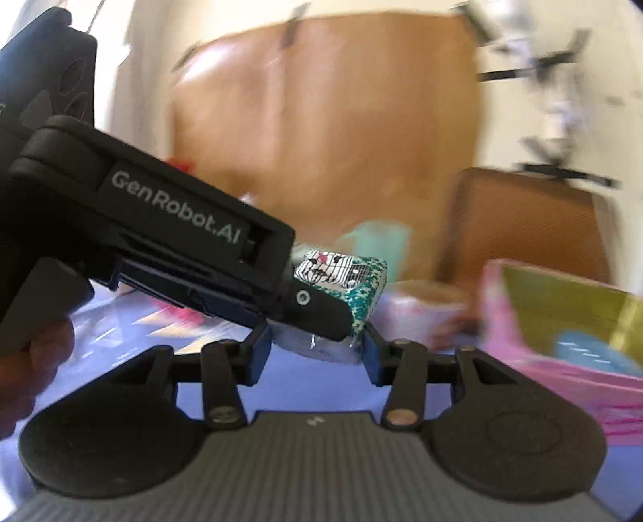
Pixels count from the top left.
Give me the range from the camera to the surface at (402, 46). Answer in centimeters. 44.9cm
i need the depth for the surface at (361, 111)
Answer in centimeters. 52.2cm
How far off is the surface at (558, 227) from whoever took this picture? Answer in centimeters. 38.8cm
camera to the surface at (408, 253) distance pls
Answer in centimeters. 54.4cm
Depth of the surface at (406, 255) from the viewer? Answer in centimeters. 54.7cm
The surface at (350, 111) is how far from the camera? Answer in centimeters. 53.1cm
